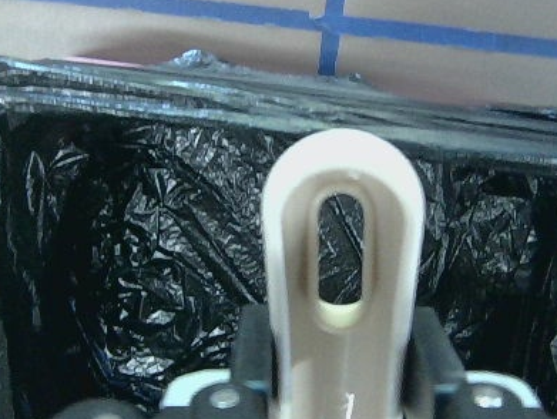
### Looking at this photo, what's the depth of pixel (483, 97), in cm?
Looks like 36.7 cm.

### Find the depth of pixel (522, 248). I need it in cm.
Around 36.6 cm.

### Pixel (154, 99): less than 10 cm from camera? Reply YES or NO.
NO

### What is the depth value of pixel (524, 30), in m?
The camera is 0.352 m from pixel (524, 30).

